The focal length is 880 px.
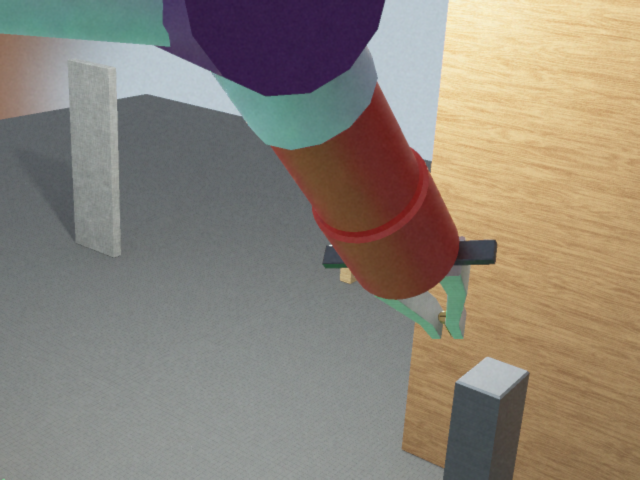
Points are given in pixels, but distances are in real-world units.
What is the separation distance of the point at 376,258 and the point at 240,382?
2.364 metres

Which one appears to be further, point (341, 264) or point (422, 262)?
point (341, 264)

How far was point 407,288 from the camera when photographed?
1.471 feet

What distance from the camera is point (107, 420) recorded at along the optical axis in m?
2.495

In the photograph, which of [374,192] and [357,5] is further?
[374,192]

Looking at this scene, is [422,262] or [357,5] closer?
[357,5]

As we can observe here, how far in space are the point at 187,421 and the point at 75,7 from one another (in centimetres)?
232.9

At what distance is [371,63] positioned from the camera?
0.357 m

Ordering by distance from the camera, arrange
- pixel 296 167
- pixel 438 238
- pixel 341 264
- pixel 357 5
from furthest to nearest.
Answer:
pixel 341 264, pixel 438 238, pixel 296 167, pixel 357 5

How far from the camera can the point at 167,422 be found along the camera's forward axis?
250.3 cm

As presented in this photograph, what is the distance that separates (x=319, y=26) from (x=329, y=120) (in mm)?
57

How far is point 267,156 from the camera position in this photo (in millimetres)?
5145

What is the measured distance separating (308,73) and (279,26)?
0.065 ft

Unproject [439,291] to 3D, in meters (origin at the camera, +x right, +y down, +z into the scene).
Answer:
(0.302, 0.130, 2.230)

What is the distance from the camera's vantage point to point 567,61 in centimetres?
188.4

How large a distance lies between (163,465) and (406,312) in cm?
193.5

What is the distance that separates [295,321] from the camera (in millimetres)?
3150

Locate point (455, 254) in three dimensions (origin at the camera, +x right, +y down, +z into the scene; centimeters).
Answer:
(7.0, 0.7, 45.6)

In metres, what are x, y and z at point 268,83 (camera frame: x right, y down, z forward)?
(-0.017, -0.052, 0.294)

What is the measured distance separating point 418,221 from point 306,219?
147.76 inches

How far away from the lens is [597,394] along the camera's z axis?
2.044m

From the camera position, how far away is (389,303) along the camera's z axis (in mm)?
509

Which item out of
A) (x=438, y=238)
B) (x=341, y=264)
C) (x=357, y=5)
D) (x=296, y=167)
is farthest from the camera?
(x=341, y=264)
